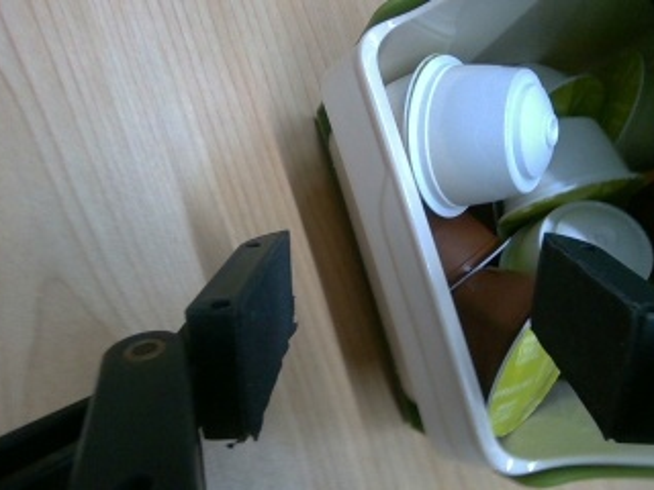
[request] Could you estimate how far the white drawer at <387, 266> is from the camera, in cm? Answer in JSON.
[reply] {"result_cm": 13.6}
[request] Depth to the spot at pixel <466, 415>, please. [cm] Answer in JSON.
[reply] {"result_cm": 12.1}
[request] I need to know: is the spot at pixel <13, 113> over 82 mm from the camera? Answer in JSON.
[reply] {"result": true}
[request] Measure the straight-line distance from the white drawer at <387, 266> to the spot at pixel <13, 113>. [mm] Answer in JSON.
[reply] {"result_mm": 107}
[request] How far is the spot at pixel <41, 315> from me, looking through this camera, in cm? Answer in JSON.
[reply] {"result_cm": 11.4}
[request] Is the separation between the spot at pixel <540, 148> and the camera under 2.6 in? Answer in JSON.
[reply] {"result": false}
